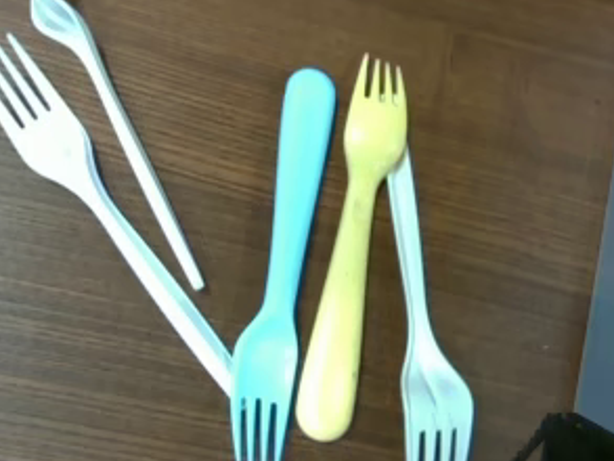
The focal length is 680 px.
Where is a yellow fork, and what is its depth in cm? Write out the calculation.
Position in the image: (378, 118)
Opposite edges: (315, 439), (389, 65)
Apparent span = √((389 - 315)² + (439 - 65)²) = 381 px
Real span ≈ 15.9 cm
Depth = focal length × real span / apparent span = 680 × 15.9 / 381 = 28.4 cm
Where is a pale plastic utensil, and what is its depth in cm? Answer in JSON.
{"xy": [267, 346], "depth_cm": 26.1}
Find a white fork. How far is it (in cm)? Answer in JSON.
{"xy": [439, 401], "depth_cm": 26.2}
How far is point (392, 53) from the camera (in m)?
0.299
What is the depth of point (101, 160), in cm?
27.5
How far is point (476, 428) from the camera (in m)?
0.267
